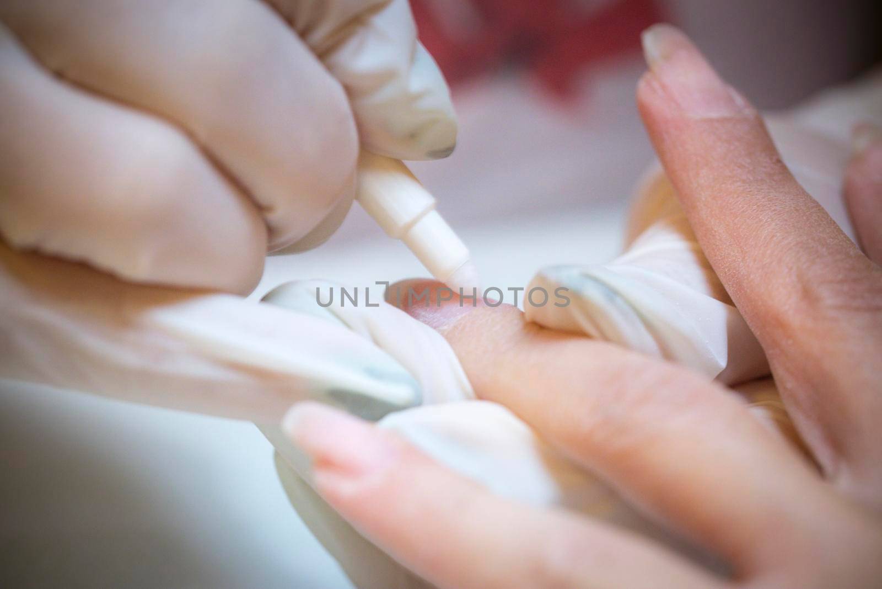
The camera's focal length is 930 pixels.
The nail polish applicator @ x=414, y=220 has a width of 0.008 meters.
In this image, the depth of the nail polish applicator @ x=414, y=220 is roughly 0.138 meters.
